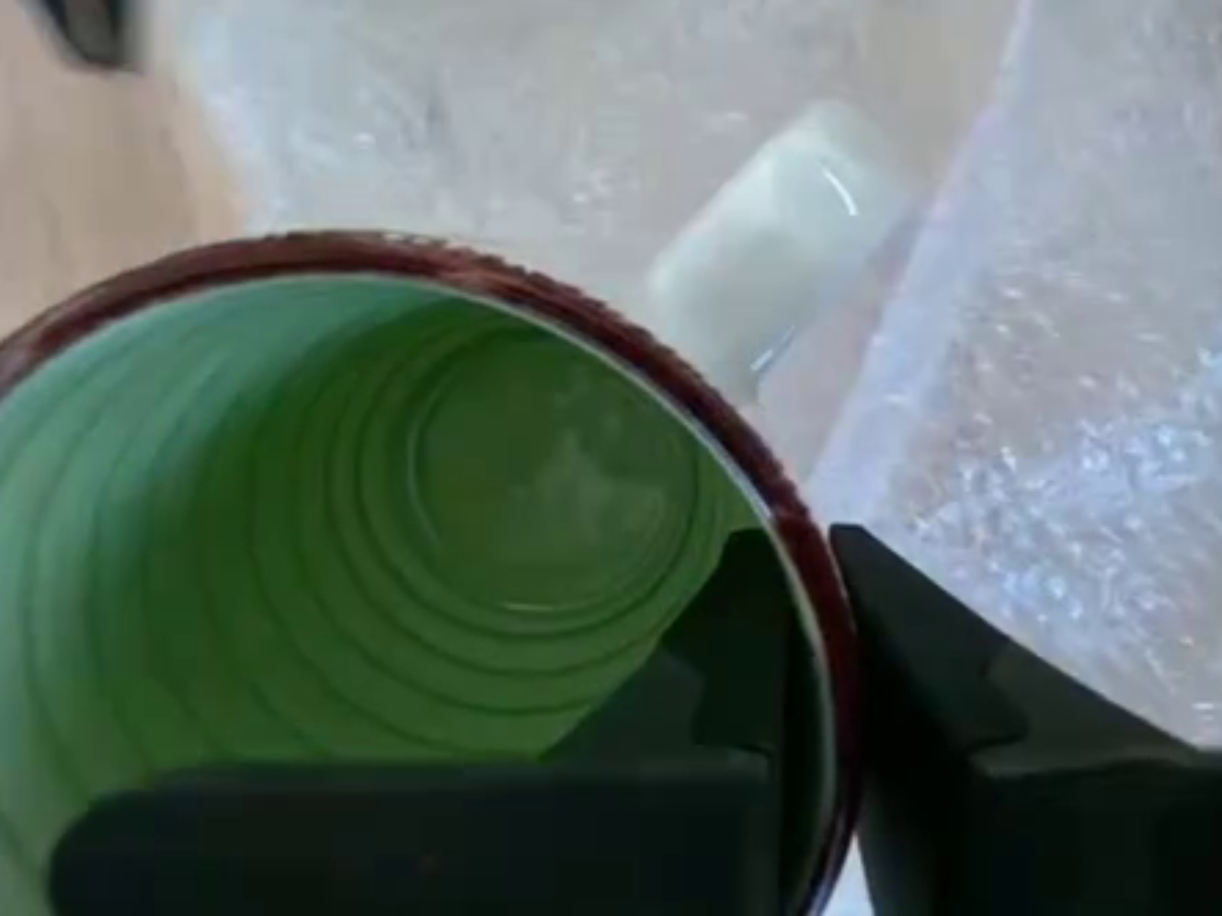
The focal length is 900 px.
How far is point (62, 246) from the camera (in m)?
0.278
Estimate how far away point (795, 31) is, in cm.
26.7
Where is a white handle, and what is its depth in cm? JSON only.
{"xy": [848, 205], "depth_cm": 26.0}
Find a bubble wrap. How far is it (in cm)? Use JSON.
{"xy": [1063, 453], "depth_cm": 24.5}
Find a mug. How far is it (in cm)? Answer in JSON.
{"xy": [307, 511], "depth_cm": 12.4}
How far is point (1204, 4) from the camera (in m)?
0.259
